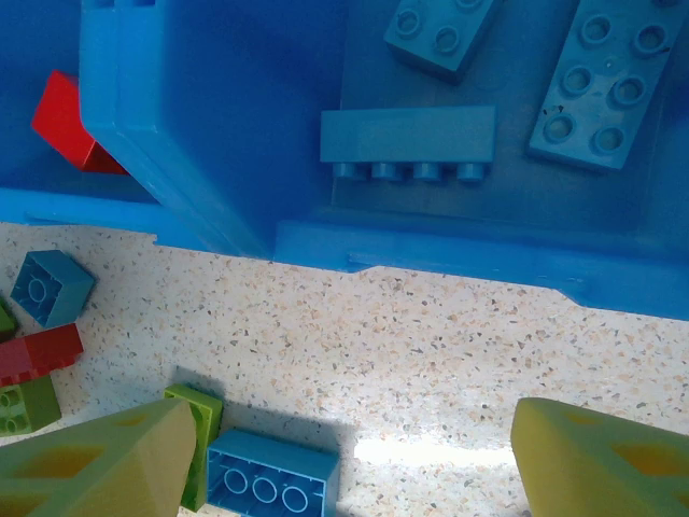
<question>If you number the objects in this photo along a horizontal line so that the blue brick at pixel (x=620, y=40) gets a smaller number than the green lego at pixel (x=207, y=408), do you start counting from the right or left?</question>
<answer>right</answer>
<question>On which side of the light blue lego at pixel (x=51, y=290), right or left as the camera sees it, should a brace go so it doesn't tip when the gripper pulls it sideways?</question>
<answer>right</answer>
<question>If the arm carries something sideways from the green lego at pixel (x=207, y=408) to the blue brick at pixel (x=620, y=40), which direction does it move across the picture, right or left?</question>
<answer>right</answer>
<question>Suppose the gripper grabbed at its current spot and missed the light blue lego at pixel (x=51, y=290); from the camera's view, was the miss to the right or left of the light blue lego at pixel (x=51, y=290)?</question>
<answer>right</answer>
<question>Rotate this image 180 degrees: would the blue brick at pixel (x=620, y=40) then appear lower than the light blue lego at pixel (x=51, y=290)?</question>
<answer>yes</answer>
